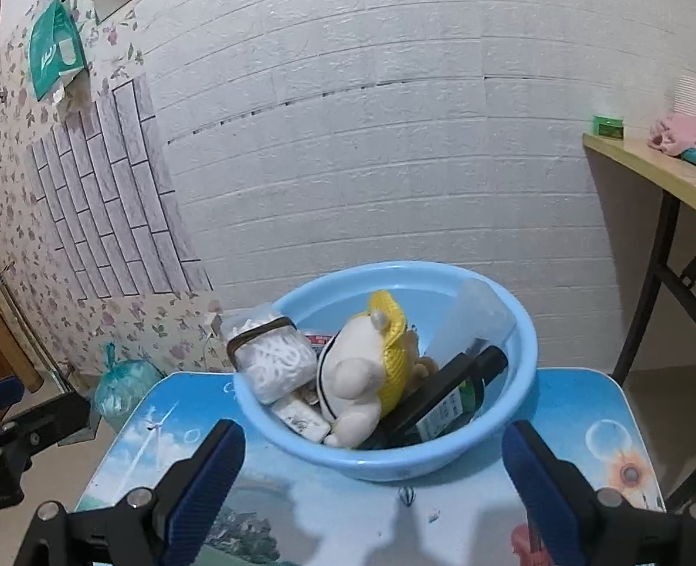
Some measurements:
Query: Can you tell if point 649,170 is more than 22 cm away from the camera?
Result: yes
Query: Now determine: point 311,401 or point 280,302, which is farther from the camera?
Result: point 280,302
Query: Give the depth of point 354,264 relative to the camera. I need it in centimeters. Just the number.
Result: 79.8
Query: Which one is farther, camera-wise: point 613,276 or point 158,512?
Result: point 613,276
